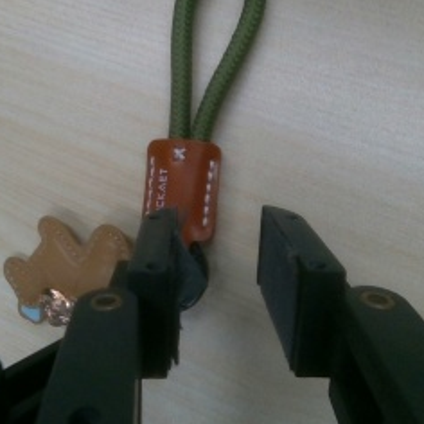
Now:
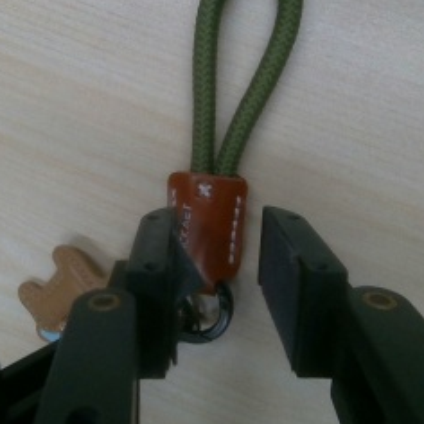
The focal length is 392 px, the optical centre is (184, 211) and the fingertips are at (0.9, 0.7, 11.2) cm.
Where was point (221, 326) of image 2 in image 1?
[197, 293]
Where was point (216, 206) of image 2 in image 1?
[190, 169]
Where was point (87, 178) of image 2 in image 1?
[74, 154]
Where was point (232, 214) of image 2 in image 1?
[206, 178]
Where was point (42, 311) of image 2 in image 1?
[24, 286]
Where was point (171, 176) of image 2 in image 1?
[150, 145]
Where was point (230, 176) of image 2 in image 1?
[204, 141]
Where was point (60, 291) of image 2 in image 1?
[42, 263]
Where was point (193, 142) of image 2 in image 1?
[170, 117]
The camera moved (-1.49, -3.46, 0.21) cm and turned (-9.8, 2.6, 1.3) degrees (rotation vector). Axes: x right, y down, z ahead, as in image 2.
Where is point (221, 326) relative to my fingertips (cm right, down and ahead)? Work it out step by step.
In image 1: (197, 293)
Lens distortion: small
With the camera's turn undone = (197, 293) rotated by (9.8, -2.6, -1.3) degrees = (180, 225)
Parallax in y = 225 − 326 = -101 px
Pixels from centre = 225 − 211 = 14 px
Depth = (focal length × move down − pixels from centre × move ahead) / parallax = (392 × (-3.46) − 14 × 0.21) / (-101) = (-1356.32 − 2.94) / (-101) = -1359.26 / (-101) = 13.5 cm
Right of the camera = (x − centre x) × depth / focal length = (221 − 184) × 13.5 / 392 = 1.3 cm
Down from the camera = (y − centre y) × depth / focal length = (326 − 211) × 13.5 / 392 = 4.0 cm
From the fingertips = (right, down, depth) − fingertips = (1.3, 4.0, 13.5) − (0.9, 0.7, 11.2) = (0.4, 3.3, 2.3) cm
Between the fingers? no
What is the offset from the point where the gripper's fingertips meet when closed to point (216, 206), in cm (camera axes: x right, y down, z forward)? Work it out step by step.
In image 1: (190, 169)
Lens distortion: small
With the camera's turn undone = (190, 169) rotated by (9.8, -2.6, -1.3) degrees = (170, 99)
Parallax in y = 99 − 206 = -107 px
Pixels from centre = 99 − 211 = -112 px
Depth = (focal length × move down − pixels from centre × move ahead) / parallax = (392 × (-3.46) − (-112) × 0.21) / (-107) = (-1356.32 − (-23.52)) / (-107) = -1332.8 / (-107) = 12.5 cm
Right of the camera = (x − centre x) × depth / focal length = (216 − 184) × 12.5 / 392 = 1.0 cm
Down from the camera = (y − centre y) × depth / focal length = (206 − 211) × 12.5 / 392 = -0.2 cm
From the fingertips = (right, down, depth) − fingertips = (1.0, -0.2, 12.5) − (0.9, 0.7, 11.2) = (0.1, -0.9, 1.3) cm
Between the fingers? maybe
